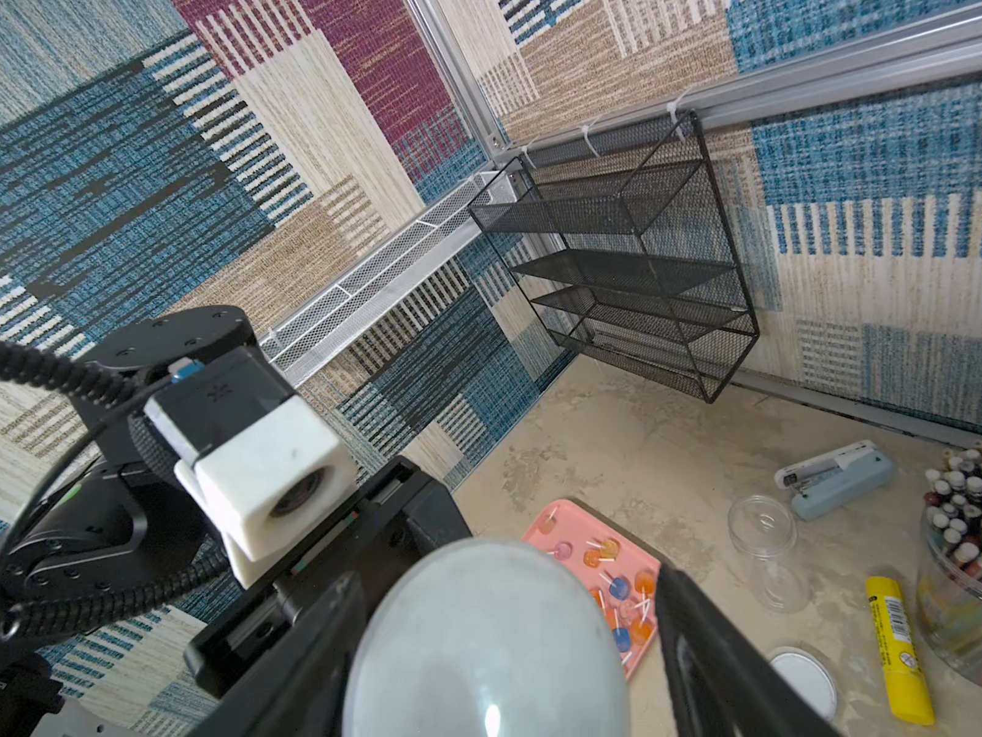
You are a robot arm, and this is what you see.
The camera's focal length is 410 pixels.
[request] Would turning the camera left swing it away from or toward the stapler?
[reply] away from
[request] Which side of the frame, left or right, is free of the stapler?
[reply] left
